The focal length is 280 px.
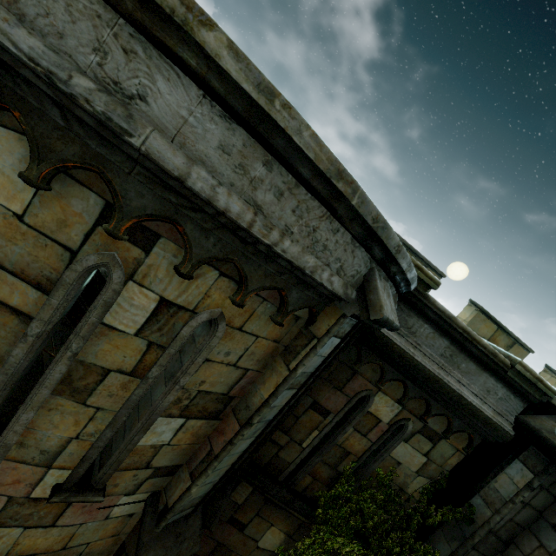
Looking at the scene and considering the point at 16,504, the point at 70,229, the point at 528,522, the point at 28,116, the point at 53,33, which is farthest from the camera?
the point at 528,522

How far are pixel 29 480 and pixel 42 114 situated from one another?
335 centimetres

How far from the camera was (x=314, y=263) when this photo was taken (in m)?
2.51

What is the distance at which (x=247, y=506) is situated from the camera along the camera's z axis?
5.45 metres

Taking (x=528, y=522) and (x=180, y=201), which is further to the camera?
(x=528, y=522)

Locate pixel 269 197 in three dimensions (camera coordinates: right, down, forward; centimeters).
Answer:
(-6, -61, 211)

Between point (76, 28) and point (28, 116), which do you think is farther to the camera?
point (28, 116)

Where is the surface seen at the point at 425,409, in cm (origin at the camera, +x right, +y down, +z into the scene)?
(276, 246, 520)

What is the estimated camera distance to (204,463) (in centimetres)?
356

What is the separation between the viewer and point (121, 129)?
5.52 ft

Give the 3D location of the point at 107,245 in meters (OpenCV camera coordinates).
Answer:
(-1.31, -0.25, 2.14)

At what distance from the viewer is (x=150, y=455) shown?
10.8 ft

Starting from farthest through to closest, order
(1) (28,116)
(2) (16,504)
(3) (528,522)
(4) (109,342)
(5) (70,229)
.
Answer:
(3) (528,522) → (2) (16,504) → (4) (109,342) → (5) (70,229) → (1) (28,116)

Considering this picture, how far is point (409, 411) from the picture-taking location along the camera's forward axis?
5207 mm

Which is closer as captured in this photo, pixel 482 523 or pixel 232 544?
pixel 482 523

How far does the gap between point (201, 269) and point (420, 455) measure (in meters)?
5.74

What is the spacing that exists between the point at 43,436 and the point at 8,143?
253cm

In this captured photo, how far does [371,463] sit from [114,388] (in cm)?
507

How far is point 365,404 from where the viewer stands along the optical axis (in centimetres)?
516

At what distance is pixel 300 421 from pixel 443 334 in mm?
3016

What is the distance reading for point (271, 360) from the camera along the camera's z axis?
3.47m

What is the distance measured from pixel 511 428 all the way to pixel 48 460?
22.8 ft

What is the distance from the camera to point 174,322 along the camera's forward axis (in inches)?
101
